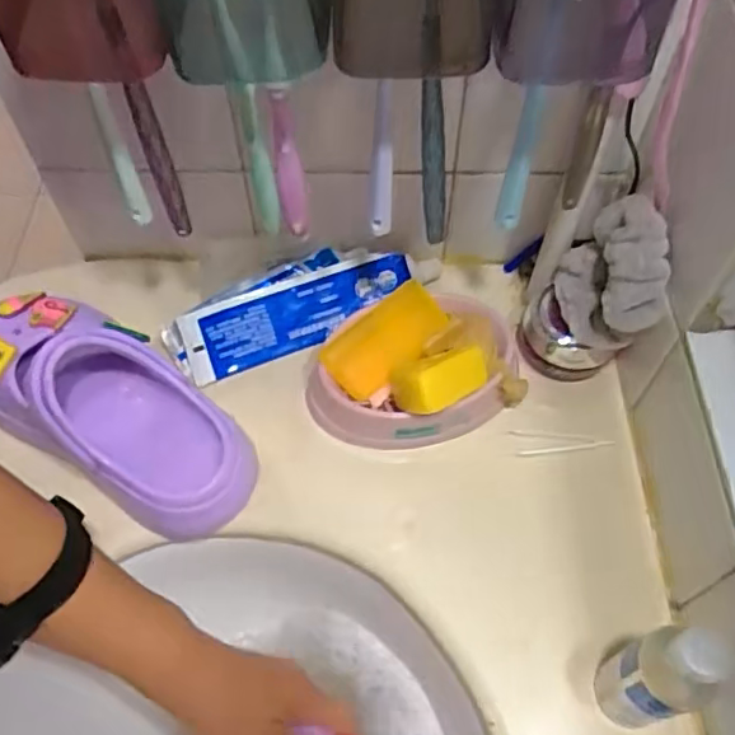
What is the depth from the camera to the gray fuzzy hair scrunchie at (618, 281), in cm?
45.9
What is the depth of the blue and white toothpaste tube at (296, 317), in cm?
55.7
